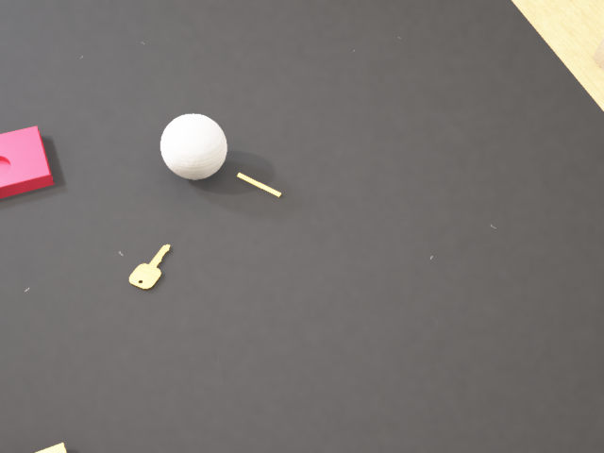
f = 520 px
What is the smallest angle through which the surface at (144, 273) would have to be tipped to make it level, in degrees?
0 deg
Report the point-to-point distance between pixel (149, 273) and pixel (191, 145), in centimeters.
12.8cm
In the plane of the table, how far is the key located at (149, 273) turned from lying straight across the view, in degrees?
67 deg
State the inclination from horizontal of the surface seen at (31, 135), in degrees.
0 deg
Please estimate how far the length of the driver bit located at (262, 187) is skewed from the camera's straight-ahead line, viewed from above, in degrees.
62 deg
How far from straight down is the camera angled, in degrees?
41 deg
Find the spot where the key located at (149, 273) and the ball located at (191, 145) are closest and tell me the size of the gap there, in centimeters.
7.7cm
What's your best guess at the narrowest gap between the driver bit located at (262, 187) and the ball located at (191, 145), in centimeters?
2.0cm
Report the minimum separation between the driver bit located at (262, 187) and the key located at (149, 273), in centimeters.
11.2cm
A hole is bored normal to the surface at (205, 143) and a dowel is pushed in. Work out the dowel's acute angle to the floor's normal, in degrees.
49 deg
